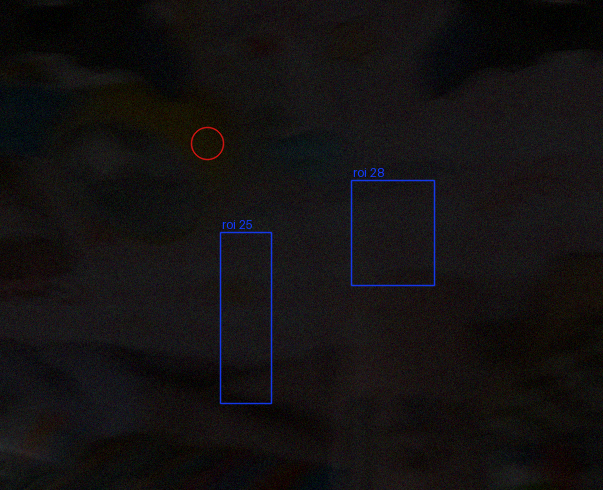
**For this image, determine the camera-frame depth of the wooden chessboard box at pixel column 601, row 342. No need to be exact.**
Around 272 millimetres.

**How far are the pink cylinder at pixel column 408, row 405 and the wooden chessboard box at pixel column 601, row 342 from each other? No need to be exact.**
Best guess: 154 millimetres.

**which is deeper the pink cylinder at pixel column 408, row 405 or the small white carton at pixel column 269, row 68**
My answer is the pink cylinder.

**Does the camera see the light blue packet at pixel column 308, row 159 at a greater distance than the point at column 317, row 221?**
No

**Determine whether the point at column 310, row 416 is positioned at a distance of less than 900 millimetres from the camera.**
Yes

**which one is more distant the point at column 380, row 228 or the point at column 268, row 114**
It's the point at column 380, row 228.

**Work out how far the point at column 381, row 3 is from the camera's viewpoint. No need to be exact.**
About 176 millimetres from the camera.

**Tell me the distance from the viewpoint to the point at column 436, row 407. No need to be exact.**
239 millimetres from the camera.

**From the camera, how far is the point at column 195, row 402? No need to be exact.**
The point at column 195, row 402 sits about 402 millimetres away.

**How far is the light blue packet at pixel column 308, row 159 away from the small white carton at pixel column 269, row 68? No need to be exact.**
Straight line: 54 millimetres.

